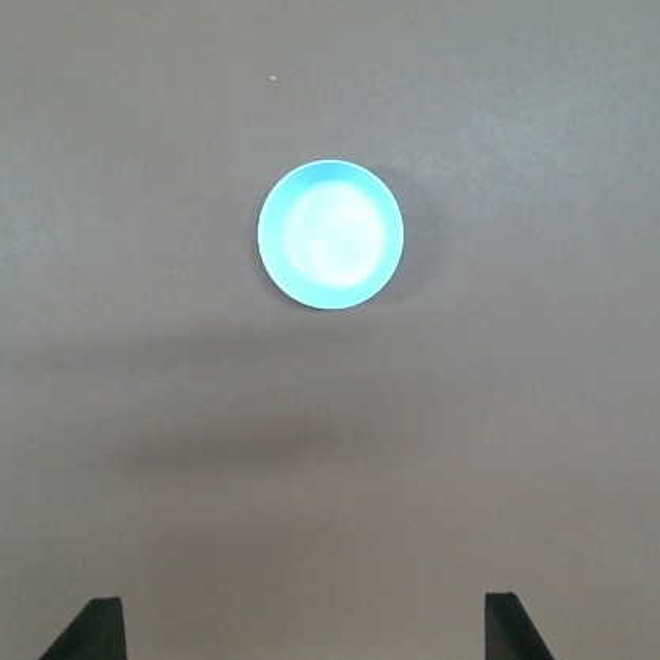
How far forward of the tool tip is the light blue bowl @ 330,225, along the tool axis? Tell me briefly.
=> 38.7 centimetres forward.
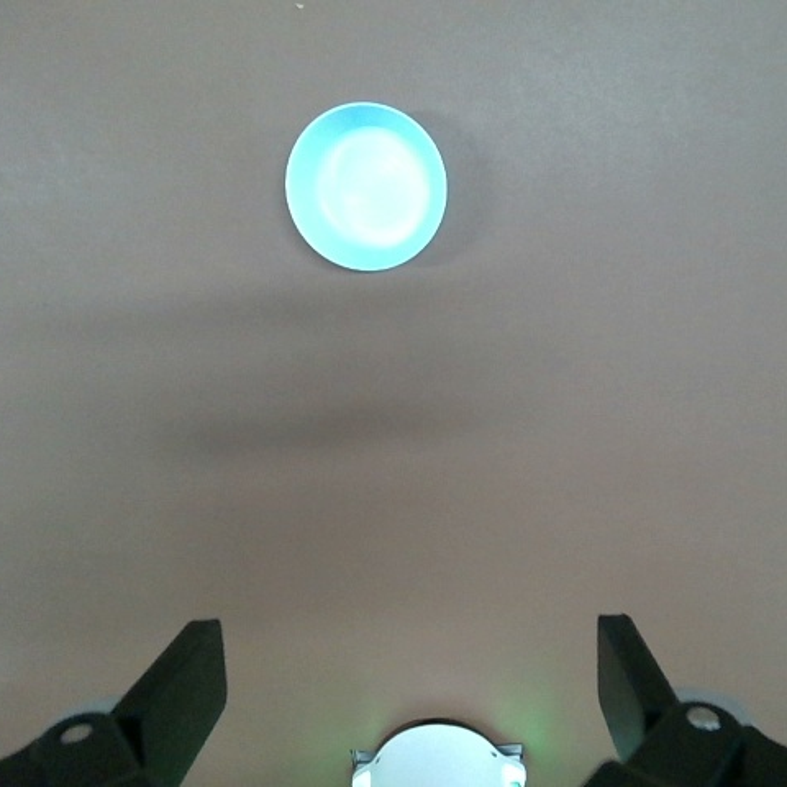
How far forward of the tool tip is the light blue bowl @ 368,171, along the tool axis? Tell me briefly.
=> 35.6 centimetres forward.
